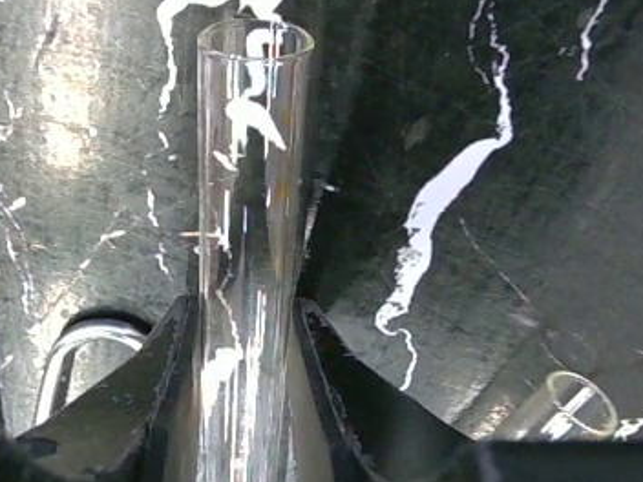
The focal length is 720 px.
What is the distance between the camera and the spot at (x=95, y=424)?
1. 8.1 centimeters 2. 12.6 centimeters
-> 1. 8.1 centimeters
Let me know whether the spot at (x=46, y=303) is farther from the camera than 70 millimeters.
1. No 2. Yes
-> 2. Yes
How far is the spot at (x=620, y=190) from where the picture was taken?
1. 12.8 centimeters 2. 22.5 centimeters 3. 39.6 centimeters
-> 1. 12.8 centimeters
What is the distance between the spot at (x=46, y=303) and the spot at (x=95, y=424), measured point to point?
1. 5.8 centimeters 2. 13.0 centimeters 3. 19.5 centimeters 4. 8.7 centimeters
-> 4. 8.7 centimeters
